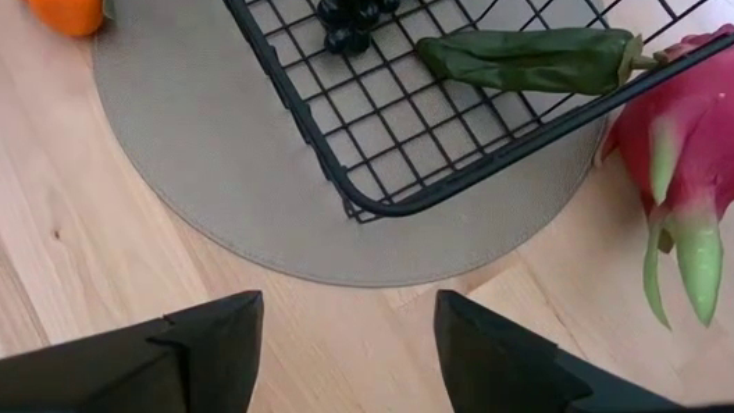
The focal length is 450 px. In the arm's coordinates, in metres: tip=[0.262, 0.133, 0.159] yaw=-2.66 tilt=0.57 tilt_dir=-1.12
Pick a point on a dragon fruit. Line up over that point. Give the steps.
Dragon fruit: pixel (680, 135)
Spot straight below the gripper: (317, 323)
Offset right in the picture ~ 0.207 m
Offset up in the picture ~ 0.105 m
Picture right, in the arm's axes = (cos(yaw), sin(yaw)) = (cos(-2.66), sin(-2.66)) = (-0.886, -0.463)
Picture up, in the arm's axes = (-sin(yaw), cos(yaw)) = (0.463, -0.886)
Move = offset right * picture right + offset up * picture up = 0.207 * (-0.886, -0.463) + 0.105 * (0.463, -0.886) = (-0.135, -0.189) m
New position = tip + move = (0.262, 0.133) + (-0.135, -0.189) = (0.127, -0.056) m
Distance to move = sqrt((-0.135)**2 + (-0.189)**2) = 0.232 m
Already lined up (within 0.02 m)? 0.232 >= 0.02, so no
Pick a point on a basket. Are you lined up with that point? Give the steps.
Basket: pixel (389, 121)
Spot straight below the gripper: (317, 323)
Offset right in the picture ~ 0.051 m
Offset up in the picture ~ 0.138 m
Picture right, in the arm's axes = (cos(yaw), sin(yaw)) = (cos(-2.66), sin(-2.66)) = (-0.886, -0.463)
Picture up, in the arm's axes = (-sin(yaw), cos(yaw)) = (0.463, -0.886)
Move = offset right * picture right + offset up * picture up = 0.051 * (-0.886, -0.463) + 0.138 * (0.463, -0.886) = (0.019, -0.146) m
New position = tip + move = (0.262, 0.133) + (0.019, -0.146) = (0.281, -0.013) m
Distance to move = sqrt(0.019**2 + (-0.146)**2) = 0.147 m
Lined up (within 0.02 m)? 0.147 >= 0.02, so no
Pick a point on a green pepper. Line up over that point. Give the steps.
Green pepper: pixel (560, 60)
Spot straight below the gripper: (317, 323)
Offset right in the picture ~ 0.141 m
Offset up in the picture ~ 0.150 m
Picture right, in the arm's axes = (cos(yaw), sin(yaw)) = (cos(-2.66), sin(-2.66)) = (-0.886, -0.463)
Picture up, in the arm's axes = (-sin(yaw), cos(yaw)) = (0.463, -0.886)
Move = offset right * picture right + offset up * picture up = 0.141 * (-0.886, -0.463) + 0.150 * (0.463, -0.886) = (-0.055, -0.198) m
New position = tip + move = (0.262, 0.133) + (-0.055, -0.198) = (0.207, -0.065) m
Distance to move = sqrt((-0.055)**2 + (-0.198)**2) = 0.205 m
Already lined up (within 0.02 m)? 0.205 >= 0.02, so no
